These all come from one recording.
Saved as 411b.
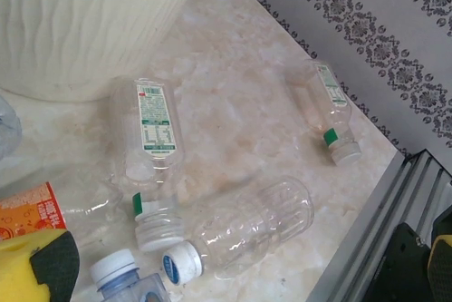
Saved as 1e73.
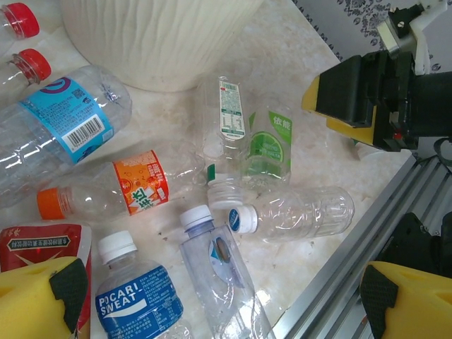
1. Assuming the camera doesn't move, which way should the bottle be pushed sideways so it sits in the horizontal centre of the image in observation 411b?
left
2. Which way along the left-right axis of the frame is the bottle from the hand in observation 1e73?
left
